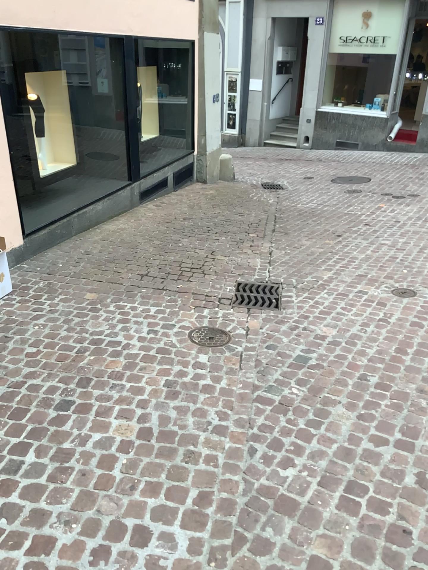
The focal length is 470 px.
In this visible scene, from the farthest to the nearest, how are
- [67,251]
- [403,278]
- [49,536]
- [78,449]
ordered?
[67,251], [403,278], [78,449], [49,536]

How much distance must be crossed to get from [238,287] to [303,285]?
0.55 meters

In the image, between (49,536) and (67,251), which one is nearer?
(49,536)

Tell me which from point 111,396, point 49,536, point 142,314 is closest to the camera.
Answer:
point 49,536

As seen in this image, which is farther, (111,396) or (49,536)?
(111,396)

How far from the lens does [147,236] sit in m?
4.86

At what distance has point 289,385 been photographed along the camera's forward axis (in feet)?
8.60

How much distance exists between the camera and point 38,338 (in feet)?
9.81

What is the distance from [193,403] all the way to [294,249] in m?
2.63

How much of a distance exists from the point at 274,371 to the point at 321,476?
808 millimetres

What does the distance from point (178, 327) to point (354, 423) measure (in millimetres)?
1362

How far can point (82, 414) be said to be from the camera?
2.35m

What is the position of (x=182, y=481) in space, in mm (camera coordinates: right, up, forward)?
(-127, -850, 1984)

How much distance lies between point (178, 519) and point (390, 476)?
90cm

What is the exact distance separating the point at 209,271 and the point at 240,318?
0.87 meters

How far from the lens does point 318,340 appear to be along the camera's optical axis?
121 inches

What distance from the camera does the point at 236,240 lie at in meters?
4.90

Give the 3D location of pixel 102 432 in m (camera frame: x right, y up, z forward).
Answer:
(-0.52, -0.73, 2.24)

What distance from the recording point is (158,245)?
183 inches

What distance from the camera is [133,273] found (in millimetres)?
4023

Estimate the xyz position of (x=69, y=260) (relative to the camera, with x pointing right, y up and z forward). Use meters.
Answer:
(-1.29, 0.16, 4.22)

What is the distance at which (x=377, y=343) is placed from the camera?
3000mm

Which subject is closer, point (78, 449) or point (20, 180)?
point (78, 449)
